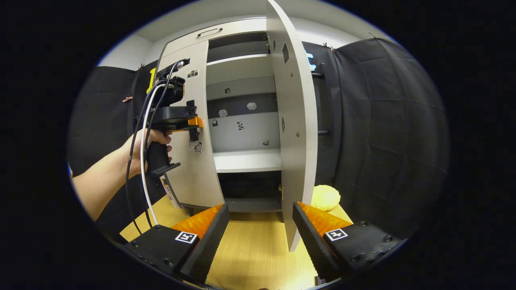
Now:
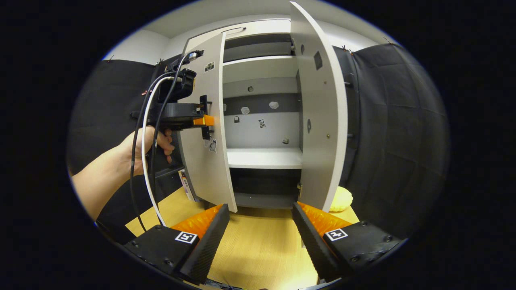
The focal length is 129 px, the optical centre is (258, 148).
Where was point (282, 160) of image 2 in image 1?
[263, 162]
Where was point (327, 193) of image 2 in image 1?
[303, 193]
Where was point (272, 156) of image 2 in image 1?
[252, 159]
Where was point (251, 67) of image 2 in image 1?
[227, 68]
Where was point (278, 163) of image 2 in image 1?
[259, 166]
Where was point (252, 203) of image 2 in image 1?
[235, 207]
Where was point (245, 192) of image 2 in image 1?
[228, 197]
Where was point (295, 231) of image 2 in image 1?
[284, 234]
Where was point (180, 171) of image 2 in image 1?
[162, 179]
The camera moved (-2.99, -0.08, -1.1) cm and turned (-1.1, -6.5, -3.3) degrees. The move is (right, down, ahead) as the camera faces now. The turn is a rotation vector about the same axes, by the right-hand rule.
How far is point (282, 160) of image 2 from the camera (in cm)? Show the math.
In image 1: (263, 162)
Lens distortion: small
With the camera's turn undone = (263, 162) rotated by (1.1, 6.5, 3.3) degrees = (277, 160)
Disparity in x = 277 - 282 = -5 px, too small to triangulate
Depth ≈ 48.3 cm
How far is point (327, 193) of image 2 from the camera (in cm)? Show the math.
In image 1: (303, 193)
Lens distortion: too large to triangulate
Depth ≈ 16.9 cm
